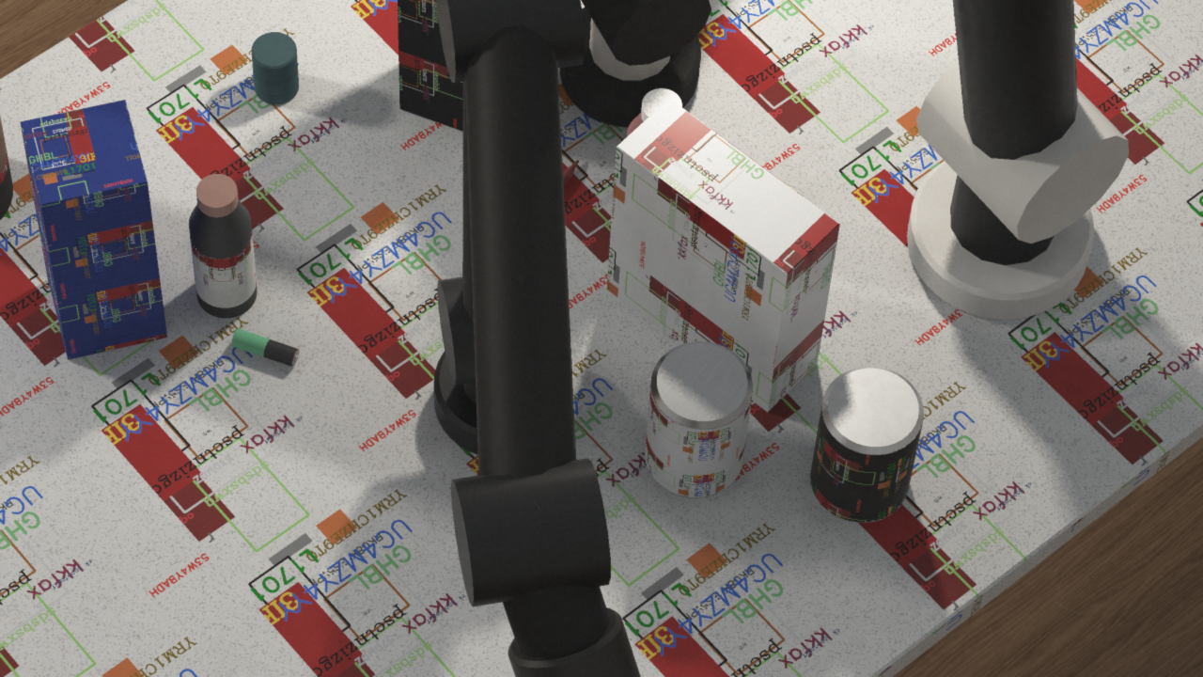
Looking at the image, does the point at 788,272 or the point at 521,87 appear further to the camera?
the point at 788,272

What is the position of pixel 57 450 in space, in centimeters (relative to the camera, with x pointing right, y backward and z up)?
(-40.5, -272.6, -8.4)

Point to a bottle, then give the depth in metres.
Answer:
(222, 249), 2.710 metres

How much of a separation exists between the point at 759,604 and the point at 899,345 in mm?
251

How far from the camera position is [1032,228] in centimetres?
270.6

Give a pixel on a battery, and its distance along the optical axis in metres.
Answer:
(265, 347), 2.763 metres

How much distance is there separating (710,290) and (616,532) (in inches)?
7.57

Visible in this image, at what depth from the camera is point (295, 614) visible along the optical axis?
8.731ft

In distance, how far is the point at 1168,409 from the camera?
277.8cm

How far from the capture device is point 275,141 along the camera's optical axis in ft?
9.445

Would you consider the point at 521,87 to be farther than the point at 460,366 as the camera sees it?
No

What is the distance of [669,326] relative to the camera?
9.132 feet

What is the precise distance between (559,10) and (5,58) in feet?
5.153

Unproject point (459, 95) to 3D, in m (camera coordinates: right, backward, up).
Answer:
(-0.111, -2.849, 0.189)

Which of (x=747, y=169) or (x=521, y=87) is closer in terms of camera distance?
(x=521, y=87)

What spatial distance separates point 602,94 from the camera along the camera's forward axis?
2.870 metres

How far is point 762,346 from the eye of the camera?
8.853 ft

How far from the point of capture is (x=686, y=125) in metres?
2.664

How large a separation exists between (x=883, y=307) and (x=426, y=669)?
0.467 m
